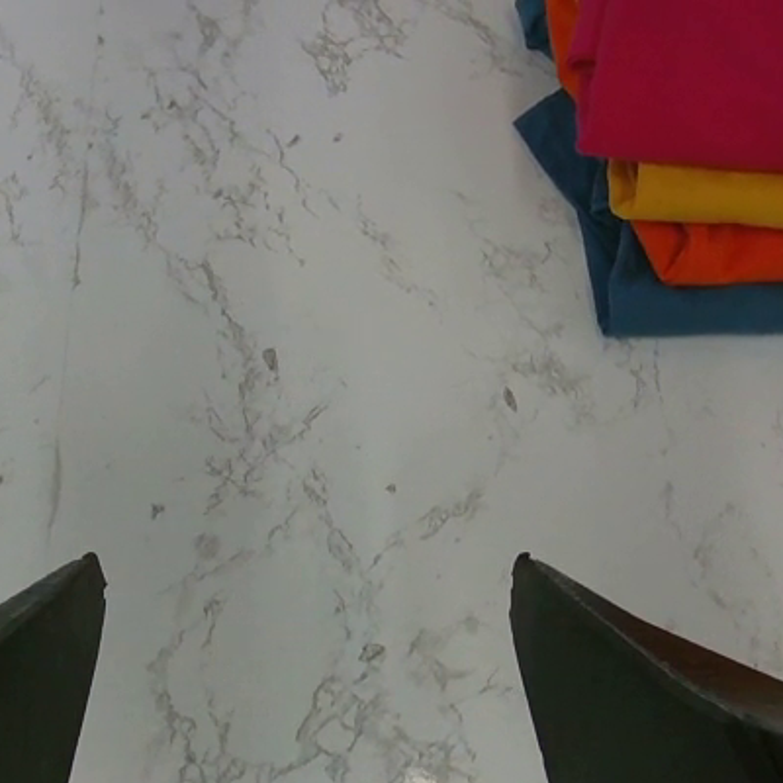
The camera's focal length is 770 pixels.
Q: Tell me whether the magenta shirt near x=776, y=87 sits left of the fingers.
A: No
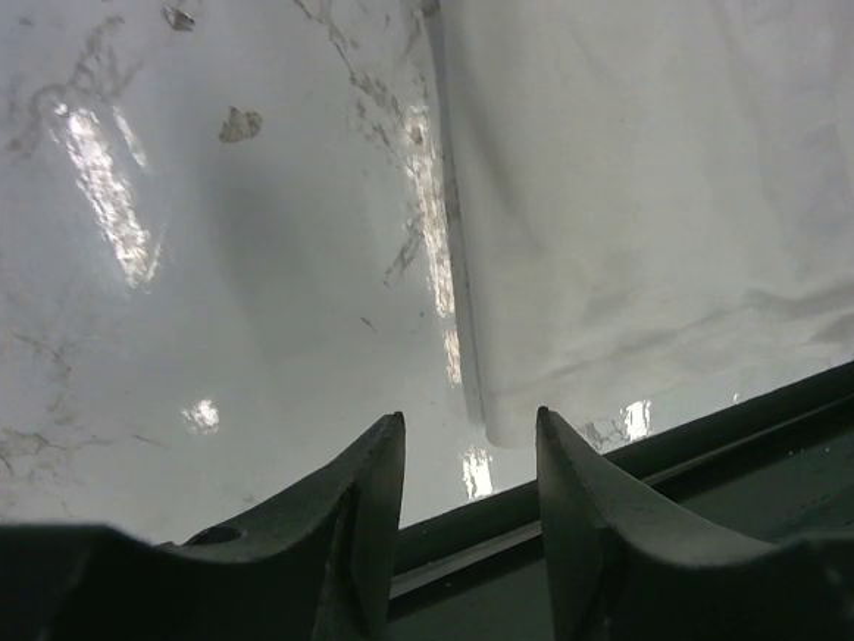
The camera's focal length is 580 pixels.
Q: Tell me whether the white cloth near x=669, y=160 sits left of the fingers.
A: No
